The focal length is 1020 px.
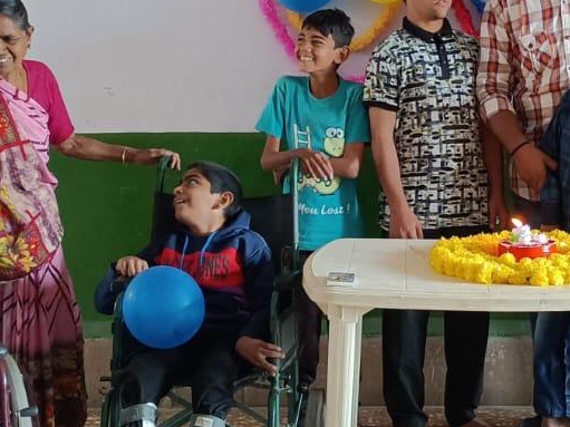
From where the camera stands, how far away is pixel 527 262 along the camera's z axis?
7.68ft

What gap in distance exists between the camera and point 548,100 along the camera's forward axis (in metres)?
3.15

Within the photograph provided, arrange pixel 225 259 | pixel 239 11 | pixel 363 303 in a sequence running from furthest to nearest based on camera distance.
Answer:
1. pixel 239 11
2. pixel 225 259
3. pixel 363 303

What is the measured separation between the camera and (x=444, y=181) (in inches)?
127

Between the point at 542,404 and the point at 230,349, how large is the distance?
110 centimetres

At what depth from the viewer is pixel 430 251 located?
2.73 metres

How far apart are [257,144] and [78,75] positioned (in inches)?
26.6

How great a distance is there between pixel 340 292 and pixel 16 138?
1.20 m

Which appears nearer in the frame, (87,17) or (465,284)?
(465,284)

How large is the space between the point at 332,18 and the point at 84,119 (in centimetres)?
108

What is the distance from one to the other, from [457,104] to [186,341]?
1146mm

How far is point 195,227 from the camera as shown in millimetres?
2911

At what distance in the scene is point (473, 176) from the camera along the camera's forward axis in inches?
128

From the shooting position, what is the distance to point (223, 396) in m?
2.61

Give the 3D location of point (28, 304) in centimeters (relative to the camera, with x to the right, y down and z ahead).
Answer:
(-73, 26, 308)

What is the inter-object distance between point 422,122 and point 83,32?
1.31m

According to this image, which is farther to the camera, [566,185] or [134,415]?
[566,185]

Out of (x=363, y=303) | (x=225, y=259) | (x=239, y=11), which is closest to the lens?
(x=363, y=303)

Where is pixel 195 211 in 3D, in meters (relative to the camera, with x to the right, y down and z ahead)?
(-0.24, -0.01, 2.88)

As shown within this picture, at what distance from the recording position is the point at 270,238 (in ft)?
10.2

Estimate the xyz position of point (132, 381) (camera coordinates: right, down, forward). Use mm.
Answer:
(-372, 417, 2633)

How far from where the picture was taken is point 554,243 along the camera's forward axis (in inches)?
100
